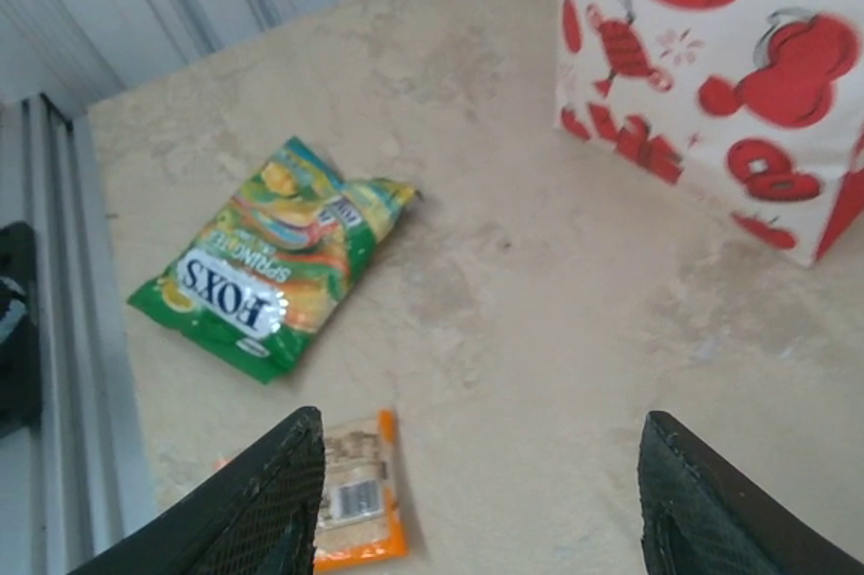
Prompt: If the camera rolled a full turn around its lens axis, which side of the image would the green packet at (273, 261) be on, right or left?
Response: Left.

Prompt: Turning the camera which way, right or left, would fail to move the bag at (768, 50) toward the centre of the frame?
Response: Left.

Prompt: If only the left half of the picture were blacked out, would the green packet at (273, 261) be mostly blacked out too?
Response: Yes.

